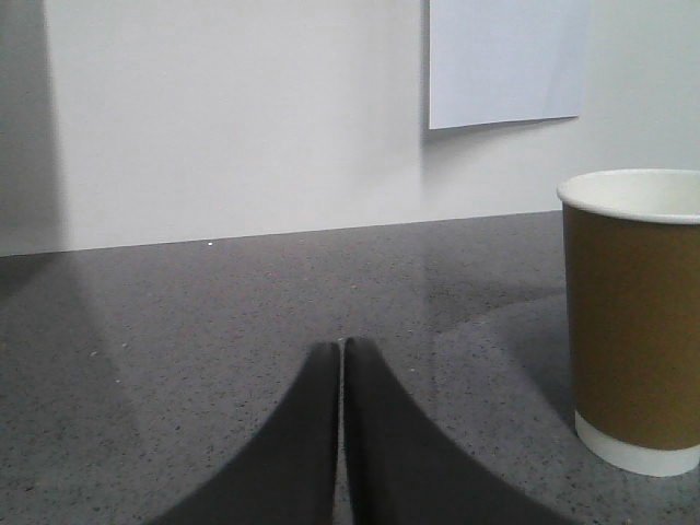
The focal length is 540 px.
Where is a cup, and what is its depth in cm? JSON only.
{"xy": [633, 318], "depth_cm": 23.2}
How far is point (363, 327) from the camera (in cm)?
40.9
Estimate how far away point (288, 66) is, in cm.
60.5
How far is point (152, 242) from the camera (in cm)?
65.6
